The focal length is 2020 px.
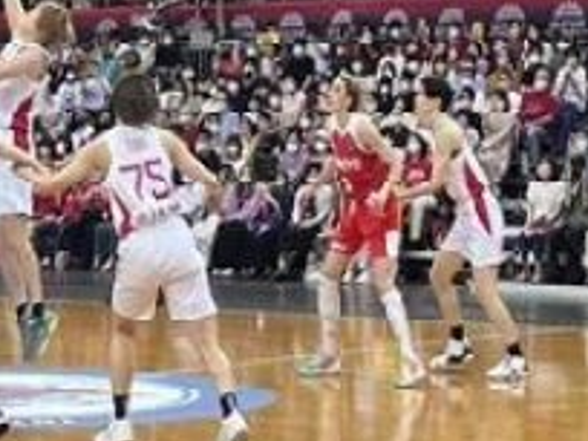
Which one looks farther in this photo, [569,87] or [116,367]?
[569,87]

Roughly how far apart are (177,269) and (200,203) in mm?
14389

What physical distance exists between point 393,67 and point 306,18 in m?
3.21

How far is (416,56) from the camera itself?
999 inches

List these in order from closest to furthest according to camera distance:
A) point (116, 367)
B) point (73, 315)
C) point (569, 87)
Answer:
point (116, 367) < point (73, 315) < point (569, 87)

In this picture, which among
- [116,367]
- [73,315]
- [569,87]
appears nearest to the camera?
[116,367]

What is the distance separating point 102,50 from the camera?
29.5m

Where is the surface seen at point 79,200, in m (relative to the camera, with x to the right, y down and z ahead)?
(-2.72, -0.25, 25.54)

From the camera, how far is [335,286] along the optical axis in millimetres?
13599

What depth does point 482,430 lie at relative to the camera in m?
10.9

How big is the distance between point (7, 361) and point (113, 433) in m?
4.49

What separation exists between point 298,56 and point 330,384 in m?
14.0

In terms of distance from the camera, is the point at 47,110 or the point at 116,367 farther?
the point at 47,110

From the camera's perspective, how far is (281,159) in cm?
2458

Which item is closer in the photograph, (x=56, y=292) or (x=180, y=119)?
(x=56, y=292)

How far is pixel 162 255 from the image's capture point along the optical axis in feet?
32.2

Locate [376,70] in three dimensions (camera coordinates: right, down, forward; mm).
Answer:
(1035, -1896, 25672)

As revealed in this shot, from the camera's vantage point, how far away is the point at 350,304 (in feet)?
65.9

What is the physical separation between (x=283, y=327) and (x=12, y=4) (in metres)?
6.84

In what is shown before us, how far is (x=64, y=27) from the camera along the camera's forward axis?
10739mm

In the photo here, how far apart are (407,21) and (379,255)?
13.6 m

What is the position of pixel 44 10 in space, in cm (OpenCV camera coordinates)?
(-132, -111, 1061)

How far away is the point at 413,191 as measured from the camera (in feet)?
44.3
